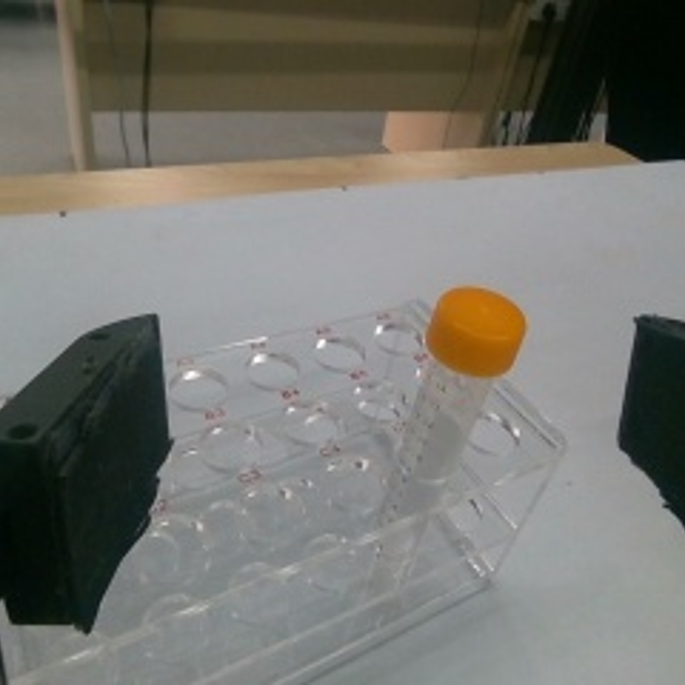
the orange cap width = 2.0 centimeters
